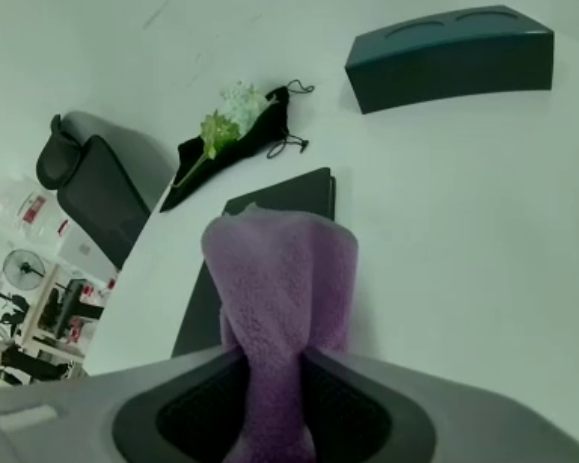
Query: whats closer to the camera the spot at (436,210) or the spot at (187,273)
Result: the spot at (436,210)
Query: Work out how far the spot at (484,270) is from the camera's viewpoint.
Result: approx. 117 millimetres
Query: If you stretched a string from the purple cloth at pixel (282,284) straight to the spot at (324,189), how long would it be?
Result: approx. 128 millimetres
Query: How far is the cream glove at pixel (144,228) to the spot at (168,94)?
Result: not in view
